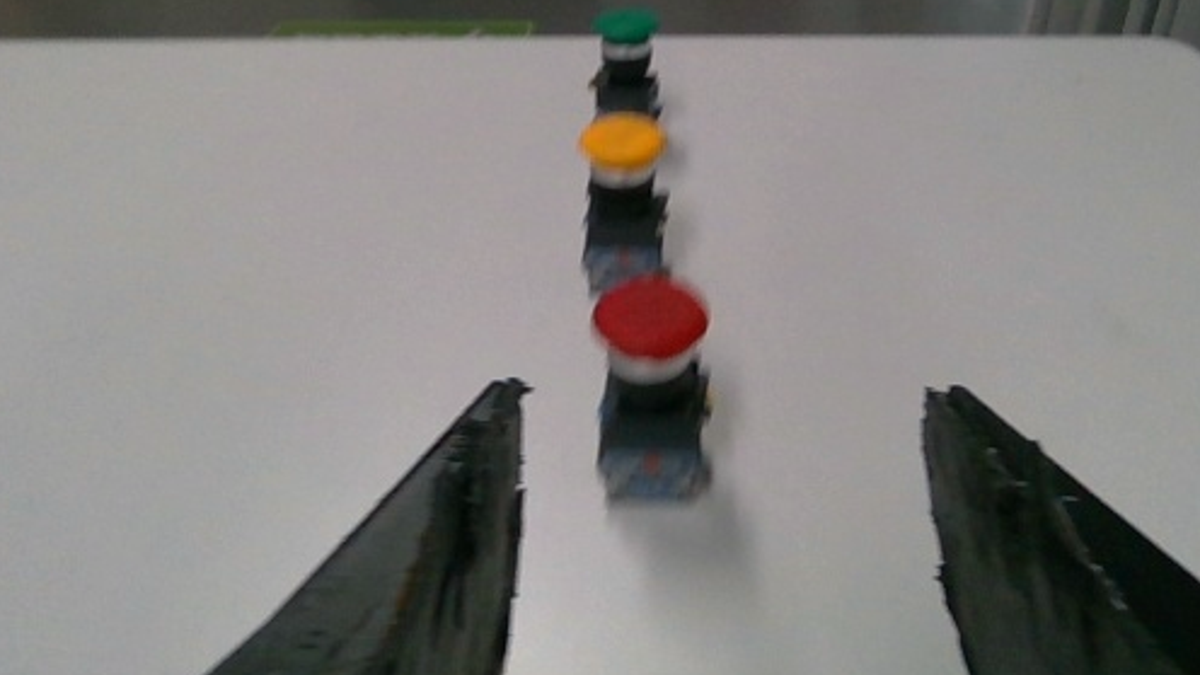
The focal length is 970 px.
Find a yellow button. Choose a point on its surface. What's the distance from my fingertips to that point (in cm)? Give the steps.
Where the fingertips would meet: pixel (705, 412), depth ≈ 10.0 cm
Yellow button: pixel (625, 141), depth ≈ 42.9 cm
Forward = object depth - fingertip depth = 42.9 - 10.0 = 32.9 cm
Right of the fingertips ≈ -1.0 cm
Down from the fingertips ≈ -4.7 cm
Total distance = √(forward² + right² + down²) = √(32.9² + (-1.0)² + (-4.7)²) = 33.2 cm
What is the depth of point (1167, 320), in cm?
42.5
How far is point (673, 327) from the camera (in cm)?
30.1
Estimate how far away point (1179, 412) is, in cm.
37.4
